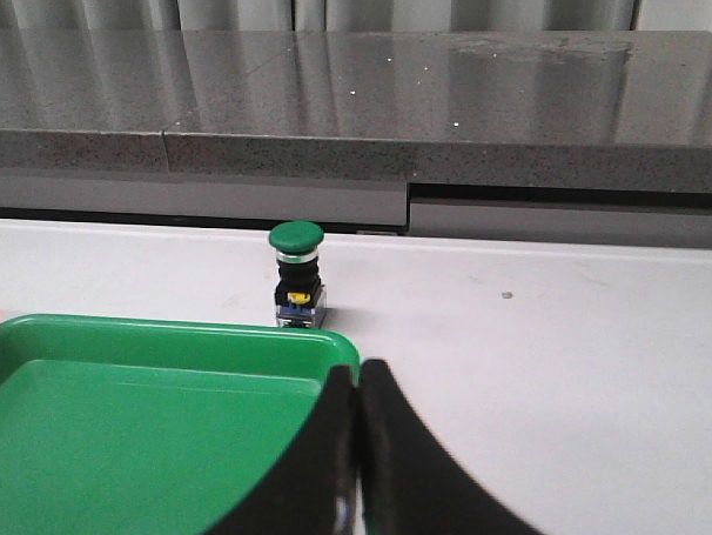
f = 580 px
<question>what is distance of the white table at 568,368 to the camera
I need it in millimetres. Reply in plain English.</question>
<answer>That's 389 mm.</answer>
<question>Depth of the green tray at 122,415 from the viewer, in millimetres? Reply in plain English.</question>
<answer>It's about 355 mm away.</answer>
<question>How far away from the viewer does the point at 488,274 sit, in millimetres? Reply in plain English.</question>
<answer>Somewhere near 490 mm.</answer>
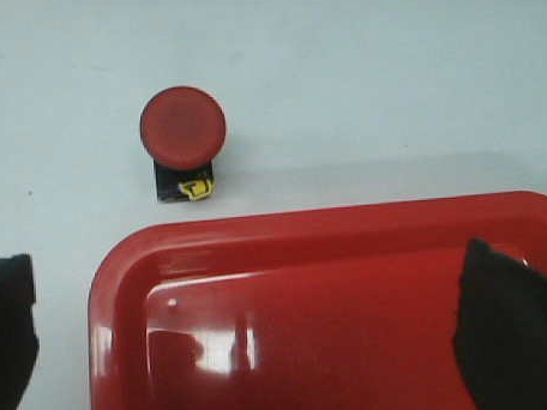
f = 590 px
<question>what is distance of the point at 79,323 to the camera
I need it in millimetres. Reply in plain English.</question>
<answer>That's 306 mm.</answer>
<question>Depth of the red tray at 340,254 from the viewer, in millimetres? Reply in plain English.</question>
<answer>It's about 329 mm away.</answer>
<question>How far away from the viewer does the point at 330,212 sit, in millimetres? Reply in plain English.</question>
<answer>Somewhere near 312 mm.</answer>
